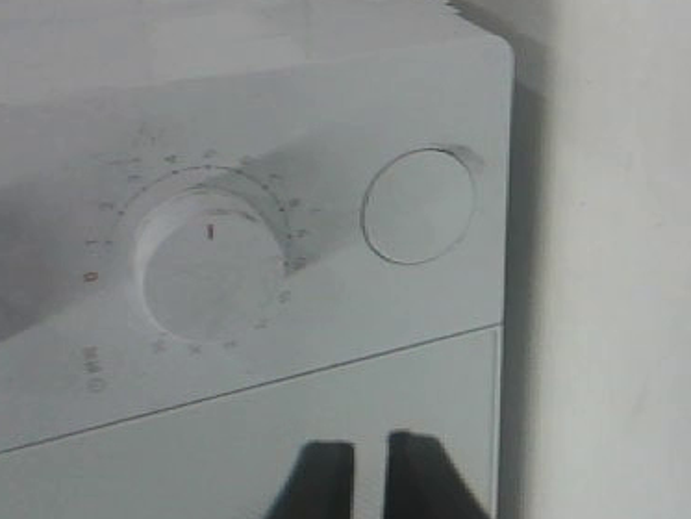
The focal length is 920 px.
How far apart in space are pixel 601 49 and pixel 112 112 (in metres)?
0.118

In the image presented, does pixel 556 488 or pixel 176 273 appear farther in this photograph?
pixel 556 488

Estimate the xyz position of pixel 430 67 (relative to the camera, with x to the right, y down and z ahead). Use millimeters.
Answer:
(21, -48, 232)

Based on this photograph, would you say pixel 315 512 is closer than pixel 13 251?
Yes

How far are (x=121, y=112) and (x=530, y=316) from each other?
0.471ft

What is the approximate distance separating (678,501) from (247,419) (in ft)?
0.379

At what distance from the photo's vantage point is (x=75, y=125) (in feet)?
0.690

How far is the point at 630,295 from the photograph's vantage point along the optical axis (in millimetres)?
234

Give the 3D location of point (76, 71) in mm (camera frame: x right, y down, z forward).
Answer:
(-63, -44, 221)

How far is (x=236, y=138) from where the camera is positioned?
22.3 centimetres

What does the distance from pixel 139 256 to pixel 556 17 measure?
4.91 inches

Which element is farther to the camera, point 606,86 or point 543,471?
point 543,471

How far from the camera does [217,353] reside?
247 millimetres

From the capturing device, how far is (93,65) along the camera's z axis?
0.223 metres

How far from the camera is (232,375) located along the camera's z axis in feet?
0.825

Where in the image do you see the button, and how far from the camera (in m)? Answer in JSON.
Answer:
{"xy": [417, 202], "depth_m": 0.246}

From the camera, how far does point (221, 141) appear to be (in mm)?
222

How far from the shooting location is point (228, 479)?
267 millimetres
